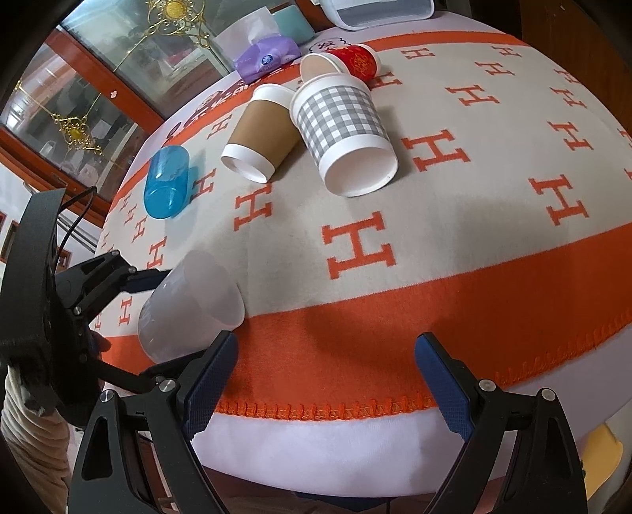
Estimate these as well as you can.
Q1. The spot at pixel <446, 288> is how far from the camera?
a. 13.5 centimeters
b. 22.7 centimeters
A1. a

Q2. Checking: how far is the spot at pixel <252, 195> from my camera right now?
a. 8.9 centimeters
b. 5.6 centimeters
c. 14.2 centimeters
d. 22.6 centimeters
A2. d

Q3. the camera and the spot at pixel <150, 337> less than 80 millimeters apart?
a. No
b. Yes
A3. a

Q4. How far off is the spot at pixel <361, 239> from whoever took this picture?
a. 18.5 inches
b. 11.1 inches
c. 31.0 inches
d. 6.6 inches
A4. d

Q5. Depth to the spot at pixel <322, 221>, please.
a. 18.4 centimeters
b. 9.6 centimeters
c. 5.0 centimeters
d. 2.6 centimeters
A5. a

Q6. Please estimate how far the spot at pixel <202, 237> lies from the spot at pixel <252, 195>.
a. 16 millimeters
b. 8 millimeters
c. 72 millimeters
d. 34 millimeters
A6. c

